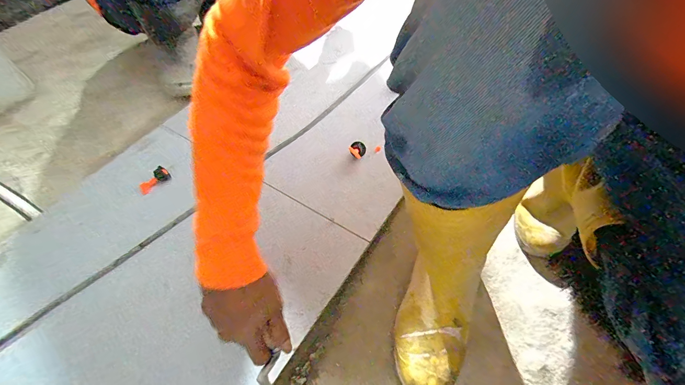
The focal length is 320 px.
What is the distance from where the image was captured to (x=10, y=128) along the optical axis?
0.883 m

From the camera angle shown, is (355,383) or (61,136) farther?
(61,136)

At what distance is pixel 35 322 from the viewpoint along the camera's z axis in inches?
20.71

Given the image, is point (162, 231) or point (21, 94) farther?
point (21, 94)

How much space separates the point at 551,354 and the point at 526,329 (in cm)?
4.3

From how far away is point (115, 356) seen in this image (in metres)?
0.495

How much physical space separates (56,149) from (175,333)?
69.1cm

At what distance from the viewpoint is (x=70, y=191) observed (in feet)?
2.321

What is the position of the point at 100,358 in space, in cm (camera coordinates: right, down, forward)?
(-36.8, 25.2, 49.2)

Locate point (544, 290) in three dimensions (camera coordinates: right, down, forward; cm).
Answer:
(33.7, 16.3, 54.1)

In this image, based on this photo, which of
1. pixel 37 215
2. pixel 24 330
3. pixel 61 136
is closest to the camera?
pixel 24 330

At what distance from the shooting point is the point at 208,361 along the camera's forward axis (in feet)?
1.594

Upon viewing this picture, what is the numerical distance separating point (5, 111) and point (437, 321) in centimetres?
122.4

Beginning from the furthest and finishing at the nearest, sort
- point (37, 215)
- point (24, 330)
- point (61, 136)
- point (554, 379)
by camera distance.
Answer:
point (61, 136), point (37, 215), point (24, 330), point (554, 379)

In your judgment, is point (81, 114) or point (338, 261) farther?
point (81, 114)

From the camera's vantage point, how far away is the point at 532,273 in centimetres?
55.9

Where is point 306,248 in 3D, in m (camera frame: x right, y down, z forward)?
(-0.064, 0.101, 0.579)

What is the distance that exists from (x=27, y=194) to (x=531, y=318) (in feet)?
3.473

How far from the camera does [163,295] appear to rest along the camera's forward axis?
0.541m

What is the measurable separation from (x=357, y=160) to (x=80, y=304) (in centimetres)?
55.3

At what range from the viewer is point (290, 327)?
0.495m

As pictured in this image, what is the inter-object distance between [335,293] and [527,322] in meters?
0.310

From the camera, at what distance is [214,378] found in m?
0.474
